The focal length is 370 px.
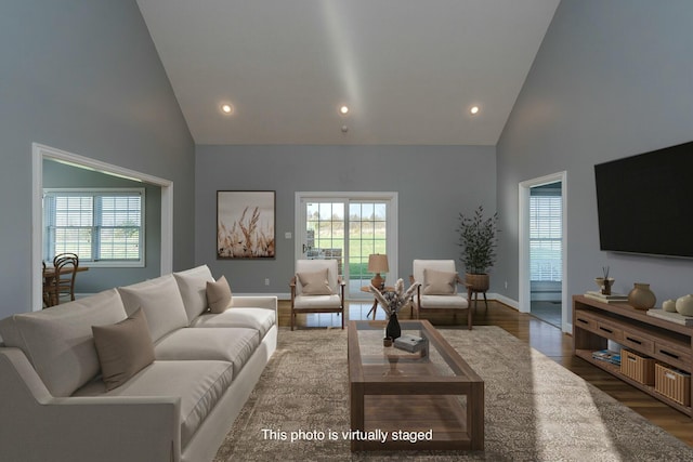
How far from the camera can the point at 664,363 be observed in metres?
2.89

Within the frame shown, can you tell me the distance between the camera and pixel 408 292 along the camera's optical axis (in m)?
3.24

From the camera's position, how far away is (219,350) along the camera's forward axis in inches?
103

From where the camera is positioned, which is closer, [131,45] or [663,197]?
[663,197]

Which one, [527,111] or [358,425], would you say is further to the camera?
[527,111]

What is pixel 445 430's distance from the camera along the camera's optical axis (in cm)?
228

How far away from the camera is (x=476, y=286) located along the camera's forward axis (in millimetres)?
6043

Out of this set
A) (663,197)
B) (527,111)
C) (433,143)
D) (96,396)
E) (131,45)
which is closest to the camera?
(96,396)

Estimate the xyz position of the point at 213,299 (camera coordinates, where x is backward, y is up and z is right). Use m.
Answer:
(-3.69, -0.68, -1.32)

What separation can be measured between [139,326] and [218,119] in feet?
16.1

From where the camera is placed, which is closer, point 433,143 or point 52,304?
point 52,304

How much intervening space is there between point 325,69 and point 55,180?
5254 mm

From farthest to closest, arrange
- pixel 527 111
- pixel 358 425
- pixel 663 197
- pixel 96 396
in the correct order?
1. pixel 527 111
2. pixel 663 197
3. pixel 358 425
4. pixel 96 396

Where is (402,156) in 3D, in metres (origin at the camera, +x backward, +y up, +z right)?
(-6.89, 1.39, 1.03)

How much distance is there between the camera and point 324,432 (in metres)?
2.38

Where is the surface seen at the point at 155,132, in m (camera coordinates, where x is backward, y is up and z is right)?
(-5.34, 1.42, -2.75)

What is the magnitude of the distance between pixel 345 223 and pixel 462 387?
4.92 metres

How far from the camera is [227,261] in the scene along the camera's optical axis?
6824mm

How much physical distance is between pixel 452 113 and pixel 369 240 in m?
2.65

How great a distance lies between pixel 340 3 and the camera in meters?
4.80

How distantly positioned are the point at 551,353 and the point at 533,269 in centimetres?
358

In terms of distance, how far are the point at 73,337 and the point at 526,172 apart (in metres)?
5.89

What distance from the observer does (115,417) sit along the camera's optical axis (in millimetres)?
1624
